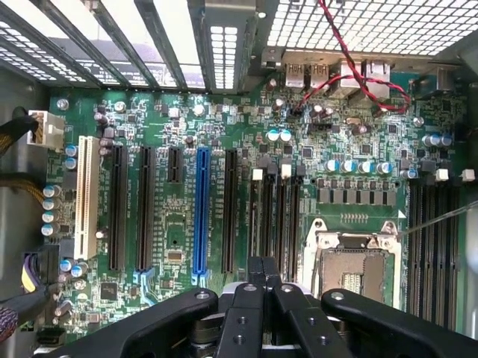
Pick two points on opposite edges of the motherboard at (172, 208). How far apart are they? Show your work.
Actual span ~ 27.3 cm
Edge pixels: (44, 215), (410, 196)
Span in pixels = sqrt((410 - 44)**2 + (215 - 196)**2) = 366 px
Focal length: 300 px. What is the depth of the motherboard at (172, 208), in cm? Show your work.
Depth = focal length * actual span / span in pixels = 300 * 27.3 / 366 = 22.4 cm
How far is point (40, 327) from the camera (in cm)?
20.4
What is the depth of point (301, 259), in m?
0.223
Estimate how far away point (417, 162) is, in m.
0.228
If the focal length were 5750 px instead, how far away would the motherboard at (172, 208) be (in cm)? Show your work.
Depth = focal length * actual span / span in pixels = 5750 * 27.3 / 366 = 428.9 cm
